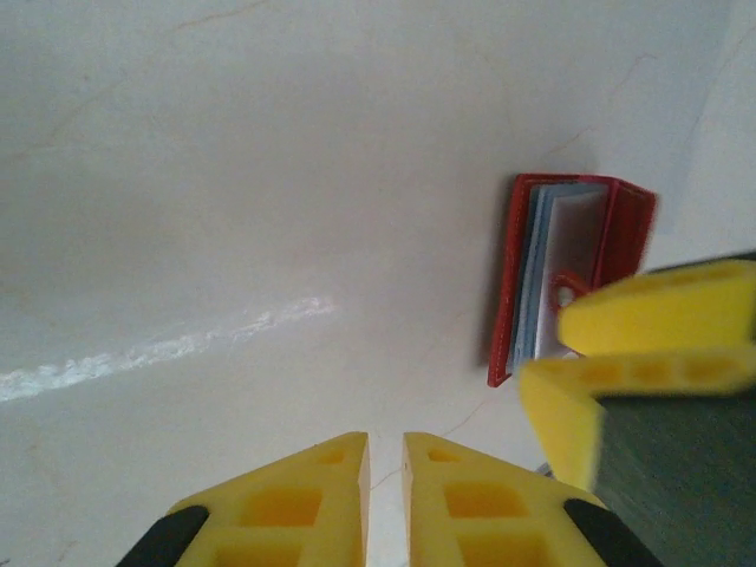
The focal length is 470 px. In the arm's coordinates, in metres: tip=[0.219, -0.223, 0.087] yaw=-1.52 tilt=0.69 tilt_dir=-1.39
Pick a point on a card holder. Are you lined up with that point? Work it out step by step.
Card holder: pixel (566, 275)
Spot straight below the gripper: (239, 332)
Gap right in the picture ≈ 0.157 m
Gap up in the picture ≈ -0.014 m (measured in the arm's xy plane; from this camera angle, the point appears above the landing spot)
Picture right, in the arm's axes = (cos(yaw), sin(yaw)) = (cos(-1.52), sin(-1.52)) = (0.051, -0.999)
Picture up, in the arm's axes = (-sin(yaw), cos(yaw)) = (0.999, 0.051)
Move = gap right · picture right + gap up · picture up = 0.157 · (0.051, -0.999) + (-0.014) · (0.999, 0.051) = (-0.006, -0.158) m
New position = tip + move = (0.219, -0.223) + (-0.006, -0.158) = (0.213, -0.381) m
Distance to move = √((-0.006)² + (-0.158)²) = 0.158 m
Lined up (within 0.02 m)? 0.158 ≥ 0.02, so no
